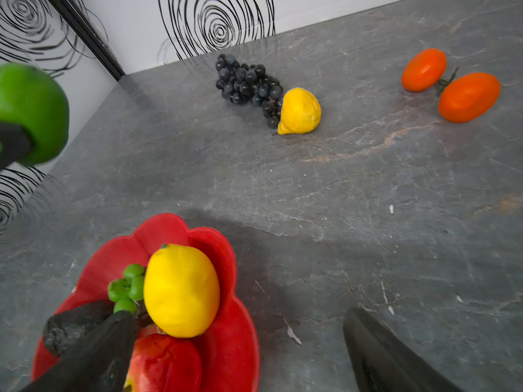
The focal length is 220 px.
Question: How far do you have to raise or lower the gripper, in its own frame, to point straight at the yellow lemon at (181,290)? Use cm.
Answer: The gripper should go 6.4cm down.

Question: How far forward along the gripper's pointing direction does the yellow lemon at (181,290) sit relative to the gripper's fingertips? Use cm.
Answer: Close to 7.1cm.

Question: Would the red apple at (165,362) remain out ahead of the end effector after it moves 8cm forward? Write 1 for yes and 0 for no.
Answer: 0

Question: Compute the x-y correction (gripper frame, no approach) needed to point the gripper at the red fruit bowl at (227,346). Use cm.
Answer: Shift 0.9cm left and 12.6cm down.

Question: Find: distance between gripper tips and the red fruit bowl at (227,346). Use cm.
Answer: roughly 14.1cm

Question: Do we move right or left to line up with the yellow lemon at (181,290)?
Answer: Left, judging by the image.

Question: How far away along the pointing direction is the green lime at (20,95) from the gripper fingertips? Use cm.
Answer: The green lime at (20,95): 8.8cm.

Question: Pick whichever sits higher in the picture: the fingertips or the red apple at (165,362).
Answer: In the picture, the fingertips appear higher than the red apple at (165,362).

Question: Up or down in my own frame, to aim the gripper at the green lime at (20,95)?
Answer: The gripper should go up.

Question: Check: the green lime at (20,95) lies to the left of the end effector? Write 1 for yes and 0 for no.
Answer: 1

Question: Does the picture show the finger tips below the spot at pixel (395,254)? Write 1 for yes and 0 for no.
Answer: 1.

